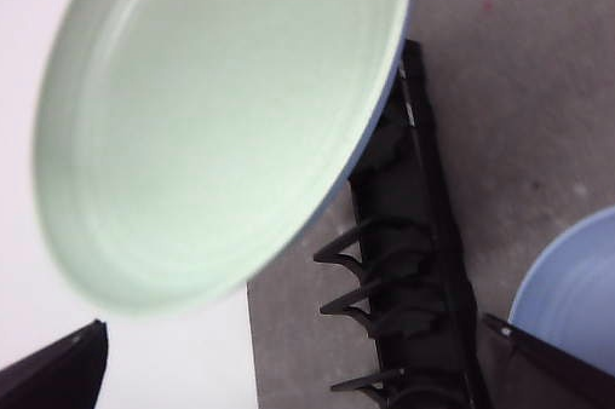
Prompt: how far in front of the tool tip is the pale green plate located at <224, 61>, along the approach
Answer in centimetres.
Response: 17.0 cm.

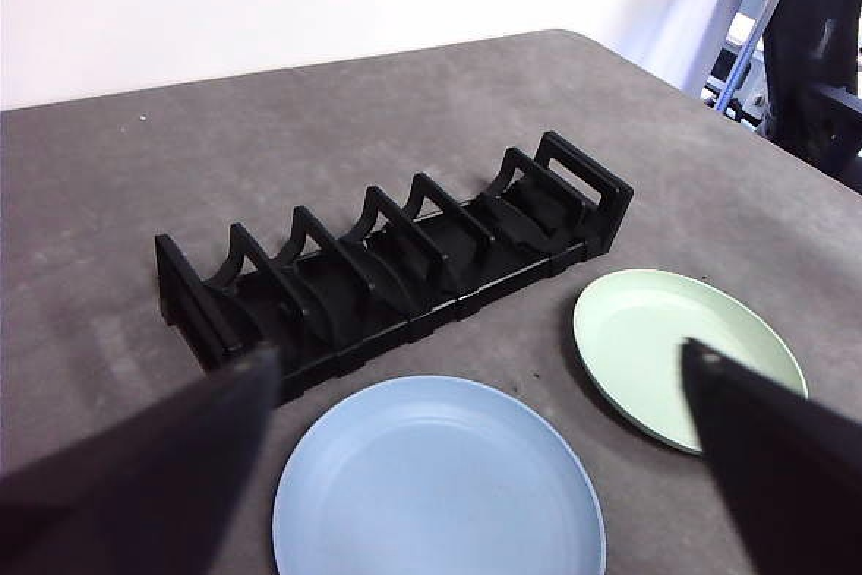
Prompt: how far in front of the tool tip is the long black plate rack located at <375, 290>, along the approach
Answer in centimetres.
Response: 30.4 cm.

